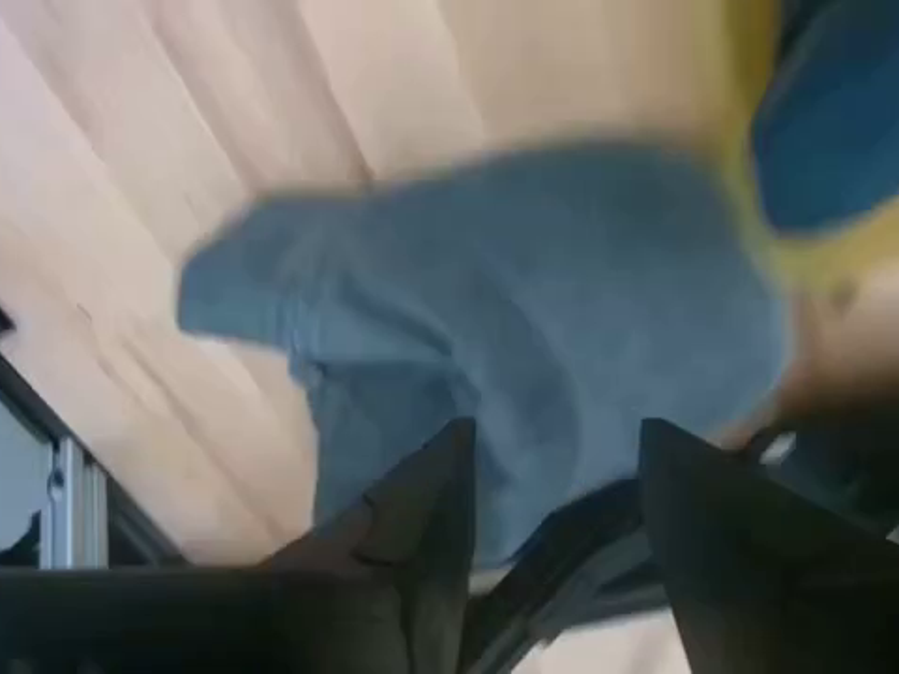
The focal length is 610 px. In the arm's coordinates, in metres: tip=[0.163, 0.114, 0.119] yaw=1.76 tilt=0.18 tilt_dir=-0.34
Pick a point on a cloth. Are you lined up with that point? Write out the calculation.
Cloth: at (530, 293)
Going straight down, the gripper lands at: (567, 226)
Error right in the picture ≈ -0.012 m
Error up in the picture ≈ -0.021 m
Picture right, in the arm's axes = (cos(yaw), sin(yaw)) = (cos(1.76), sin(1.76)) = (-0.188, 0.982)
Picture up, in the arm's axes = (-sin(yaw), cos(yaw)) = (-0.982, -0.188)
Move = error right × picture right + error up × picture up = -0.012 × (-0.188, 0.982) + (-0.021) × (-0.982, -0.188) = (0.023, -0.008) m
New position = tip + move = (0.163, 0.114) + (0.023, -0.008) = (0.186, 0.106) m
Distance to move = √(0.023² + (-0.008)²) = 0.024 m
Lined up (within 0.02 m)? 0.024 ≥ 0.02, so no
